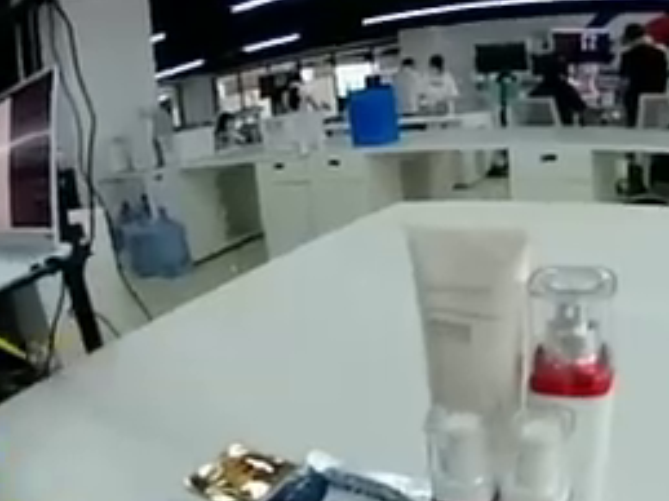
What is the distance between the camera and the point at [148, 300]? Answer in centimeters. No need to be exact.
It's roughly 329 centimeters from the lens.
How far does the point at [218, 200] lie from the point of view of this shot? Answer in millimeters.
It's roughly 4007 millimeters from the lens.
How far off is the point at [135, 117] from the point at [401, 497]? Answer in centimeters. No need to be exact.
Somewhere around 470 centimeters.
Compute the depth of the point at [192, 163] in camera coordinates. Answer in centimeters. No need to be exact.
Roughly 365 centimeters.
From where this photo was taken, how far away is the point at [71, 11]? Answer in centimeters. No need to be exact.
402 centimeters from the camera.
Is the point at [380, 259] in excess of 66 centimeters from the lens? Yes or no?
yes
